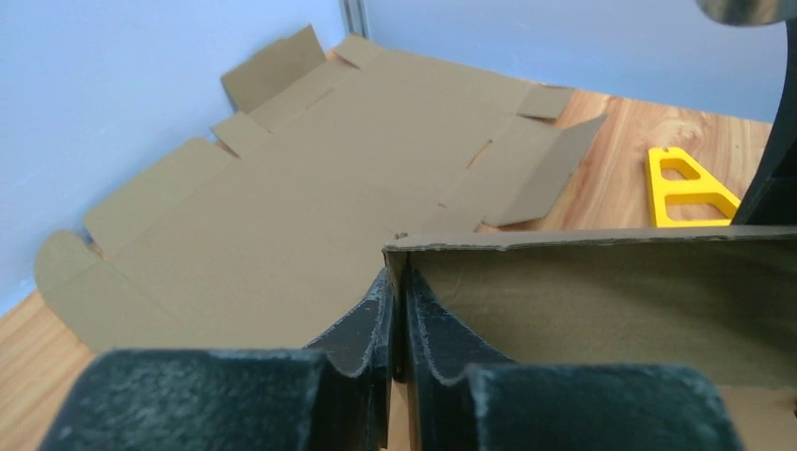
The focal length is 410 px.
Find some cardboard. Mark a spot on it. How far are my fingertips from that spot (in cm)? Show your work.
Where the fingertips would meet: pixel (401, 277), depth ≈ 14.9 cm
Cardboard: pixel (388, 143), depth ≈ 49.9 cm
Ahead = object depth − fingertip depth = 49.9 − 14.9 = 35.0 cm
Right of the fingertips ≈ -2.0 cm
Down from the fingertips ≈ -12.3 cm
Distance = √(ahead² + right² + down²) = √(35.0² + (-2.0)² + (-12.3)²) = 37.2 cm
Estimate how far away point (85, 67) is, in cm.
39.4
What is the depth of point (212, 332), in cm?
35.0
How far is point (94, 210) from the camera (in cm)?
43.7
